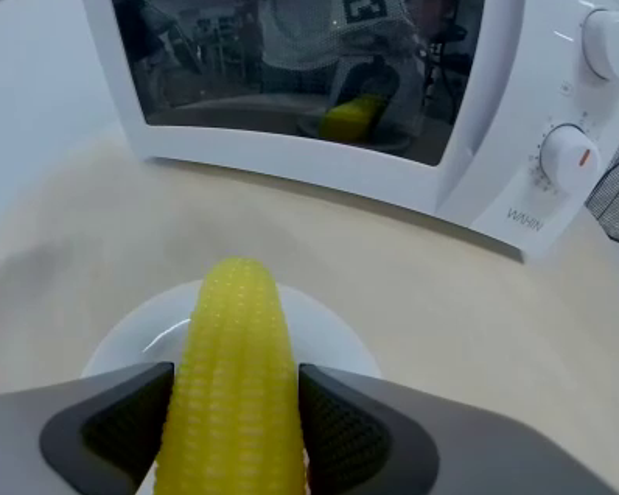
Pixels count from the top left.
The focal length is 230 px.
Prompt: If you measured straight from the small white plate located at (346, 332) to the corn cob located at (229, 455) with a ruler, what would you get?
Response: approx. 8.2 centimeters

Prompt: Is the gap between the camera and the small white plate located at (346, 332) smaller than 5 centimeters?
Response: no

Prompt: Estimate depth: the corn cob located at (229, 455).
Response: approx. 5.4 centimeters

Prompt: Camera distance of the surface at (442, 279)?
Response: approx. 16.8 centimeters

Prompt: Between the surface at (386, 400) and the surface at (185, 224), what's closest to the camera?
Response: the surface at (386, 400)

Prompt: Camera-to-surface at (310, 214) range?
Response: approx. 19.5 centimeters

